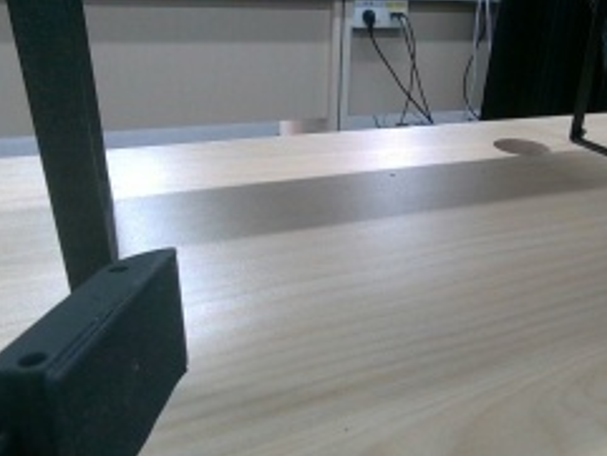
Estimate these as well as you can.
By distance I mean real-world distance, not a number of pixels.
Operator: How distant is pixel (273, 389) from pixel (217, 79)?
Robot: ~4.1 ft
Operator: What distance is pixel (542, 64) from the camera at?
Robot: ~4.3 ft
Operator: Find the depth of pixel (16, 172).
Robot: ~1.3 ft
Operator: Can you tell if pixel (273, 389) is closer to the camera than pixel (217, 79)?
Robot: yes
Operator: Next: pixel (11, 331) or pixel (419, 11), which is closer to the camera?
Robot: pixel (11, 331)
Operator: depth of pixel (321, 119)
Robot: ~4.9 ft
